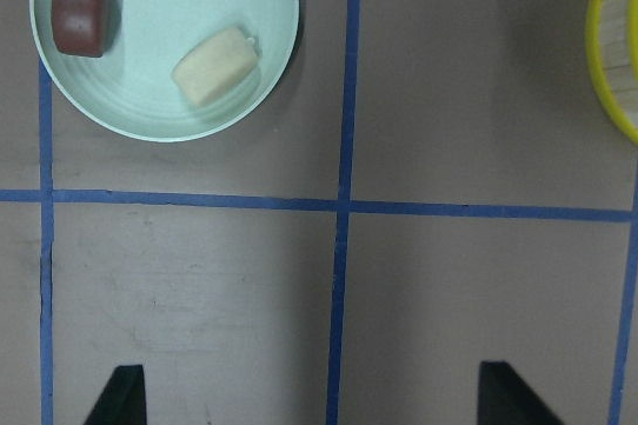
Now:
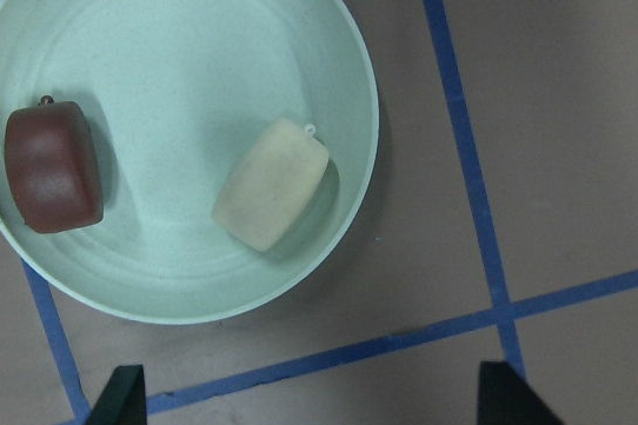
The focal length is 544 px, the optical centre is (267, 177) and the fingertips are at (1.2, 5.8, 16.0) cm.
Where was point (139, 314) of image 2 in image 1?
[106, 123]
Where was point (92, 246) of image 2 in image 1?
[88, 75]
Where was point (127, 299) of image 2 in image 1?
[102, 114]
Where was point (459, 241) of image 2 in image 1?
[328, 148]
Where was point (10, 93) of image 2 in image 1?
out of view
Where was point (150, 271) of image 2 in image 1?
[121, 103]
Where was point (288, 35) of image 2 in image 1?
out of view
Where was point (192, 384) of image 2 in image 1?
[125, 189]
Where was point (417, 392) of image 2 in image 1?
[272, 242]
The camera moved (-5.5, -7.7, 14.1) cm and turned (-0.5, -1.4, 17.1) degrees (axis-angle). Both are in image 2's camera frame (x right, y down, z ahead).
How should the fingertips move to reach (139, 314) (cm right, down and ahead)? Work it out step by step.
Same point in image 1: (106, 123)
Lens distortion: small
Without the rotation = (106, 123) rotated by (0.5, 1.4, -17.1) degrees = (111, 166)
Shift in y = 166 - 314 = -148 px
Pixels from centre = 166 - 177 = -11 px
Depth = (focal length * move down - pixels from centre * move ahead) / shift = (544 * (-7.7) - (-11) * 14.1) / (-148) = (-4188.8 - (-155.1)) / (-148) = -4033.7 / (-148) = 27.3 cm
Right of the camera = (x - centre x) * depth / focal length = (139 - 267) * 27.3 / 544 = -6.4 cm
Down from the camera = (y - centre y) * depth / focal length = (314 - 177) * 27.3 / 544 = 6.9 cm
Offset = (right, down, depth) - fingertips = (-6.4, 6.9, 27.3) - (1.2, 5.8, 16.0) = (-7.6, 1.1, 11.3) cm
Between the fingers? no
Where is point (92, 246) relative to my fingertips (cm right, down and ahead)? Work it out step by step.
Same point in image 1: (88, 75)
Lens distortion: small
Without the rotation = (88, 75) rotated by (0.5, 1.4, -17.1) degrees = (80, 126)
Shift in y = 126 - 246 = -120 px
Pixels from centre = 126 - 177 = -51 px
Depth = (focal length * move down - pixels from centre * move ahead) / shift = (544 * (-7.7) - (-51) * 14.1) / (-120) = (-4188.8 - (-719.1)) / (-120) = -3469.7 / (-120) = 28.9 cm
Right of the camera = (x - centre x) * depth / focal length = (92 - 267) * 28.9 / 544 = -9.3 cm
Down from the camera = (y - centre y) * depth / focal length = (246 - 177) * 28.9 / 544 = 3.7 cm
Offset = (right, down, depth) - fingertips = (-9.3, 3.7, 28.9) - (1.2, 5.8, 16.0) = (-10.5, -2.1, 12.9) cm
Between the fingers? no
